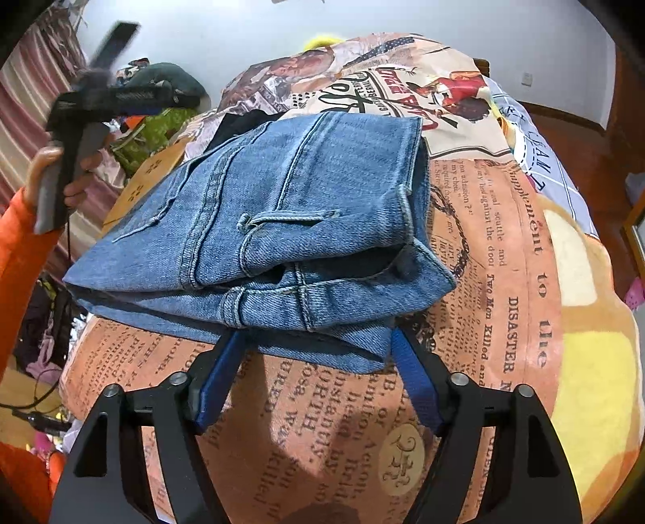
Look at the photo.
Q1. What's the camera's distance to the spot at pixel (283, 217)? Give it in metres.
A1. 0.104 metres

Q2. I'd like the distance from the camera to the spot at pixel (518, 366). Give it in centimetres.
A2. 13.0 centimetres

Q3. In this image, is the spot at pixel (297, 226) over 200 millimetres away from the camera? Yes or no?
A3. No

